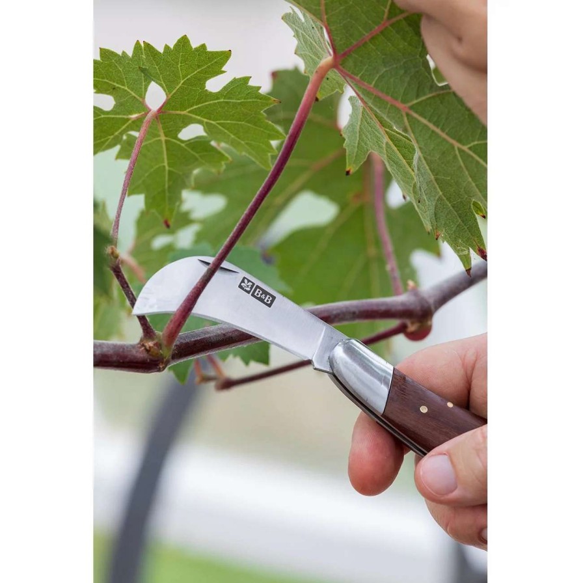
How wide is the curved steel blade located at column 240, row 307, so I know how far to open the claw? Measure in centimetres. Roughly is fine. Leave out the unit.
2
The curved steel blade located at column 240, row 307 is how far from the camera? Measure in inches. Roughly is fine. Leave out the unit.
14
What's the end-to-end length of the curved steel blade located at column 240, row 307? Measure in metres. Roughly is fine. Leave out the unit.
0.07
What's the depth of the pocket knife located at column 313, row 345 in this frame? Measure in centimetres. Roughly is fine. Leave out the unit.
36
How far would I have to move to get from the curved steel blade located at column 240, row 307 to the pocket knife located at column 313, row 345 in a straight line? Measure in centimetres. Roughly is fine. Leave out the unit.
3
